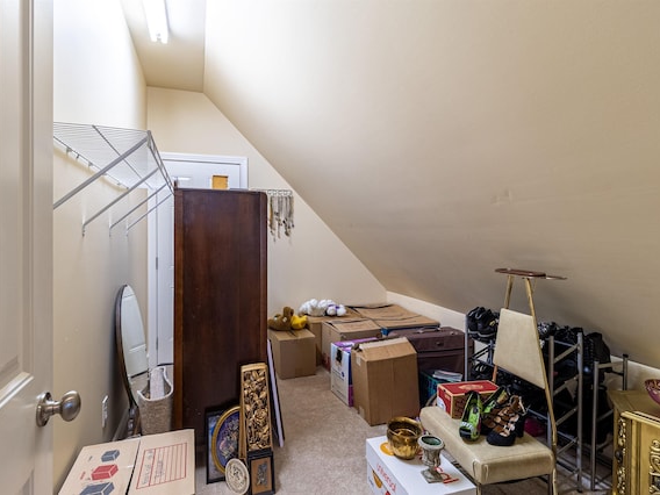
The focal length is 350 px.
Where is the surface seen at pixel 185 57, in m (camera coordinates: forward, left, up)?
(2.82, 1.18, 1.55)

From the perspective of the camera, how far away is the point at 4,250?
56 centimetres

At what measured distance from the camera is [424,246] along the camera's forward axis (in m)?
2.66

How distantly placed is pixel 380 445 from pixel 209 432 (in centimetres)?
90

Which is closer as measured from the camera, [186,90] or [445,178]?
[445,178]

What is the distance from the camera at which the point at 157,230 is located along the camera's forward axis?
3.42m

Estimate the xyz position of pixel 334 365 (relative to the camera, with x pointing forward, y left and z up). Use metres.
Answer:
(2.97, -0.03, -0.99)

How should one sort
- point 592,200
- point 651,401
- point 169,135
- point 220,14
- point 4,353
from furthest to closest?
1. point 169,135
2. point 220,14
3. point 651,401
4. point 592,200
5. point 4,353

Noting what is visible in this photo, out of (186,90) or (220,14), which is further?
(186,90)

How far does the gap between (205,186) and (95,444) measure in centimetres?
244

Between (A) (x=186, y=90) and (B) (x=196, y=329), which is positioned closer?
(B) (x=196, y=329)

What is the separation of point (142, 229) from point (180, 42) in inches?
65.5

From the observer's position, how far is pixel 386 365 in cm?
254

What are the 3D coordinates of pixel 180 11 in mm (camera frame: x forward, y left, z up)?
(2177, 941, 1486)

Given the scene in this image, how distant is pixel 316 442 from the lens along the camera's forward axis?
2211mm

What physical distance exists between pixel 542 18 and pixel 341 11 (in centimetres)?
82

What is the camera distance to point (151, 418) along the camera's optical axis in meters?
1.85

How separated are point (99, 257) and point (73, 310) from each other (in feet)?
1.52

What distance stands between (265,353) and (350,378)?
958 millimetres

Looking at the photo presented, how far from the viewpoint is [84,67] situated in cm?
153

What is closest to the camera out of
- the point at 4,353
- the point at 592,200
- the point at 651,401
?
the point at 4,353

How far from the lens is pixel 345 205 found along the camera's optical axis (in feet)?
10.1

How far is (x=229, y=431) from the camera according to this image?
1862 millimetres
